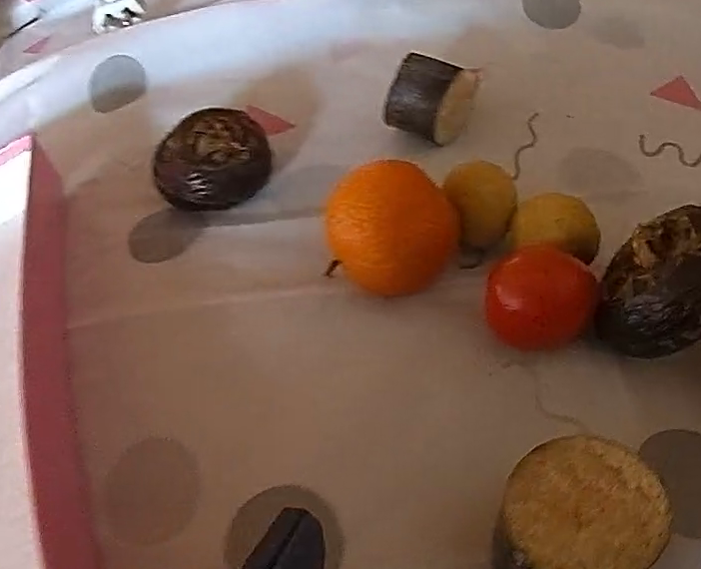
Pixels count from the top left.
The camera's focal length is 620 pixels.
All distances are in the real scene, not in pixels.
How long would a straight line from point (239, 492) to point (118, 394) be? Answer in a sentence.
They're about 5.2 centimetres apart.
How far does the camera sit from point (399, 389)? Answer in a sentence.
Point (399, 389) sits about 16.1 centimetres away.
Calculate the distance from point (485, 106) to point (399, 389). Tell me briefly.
Best guess: 13.3 centimetres.
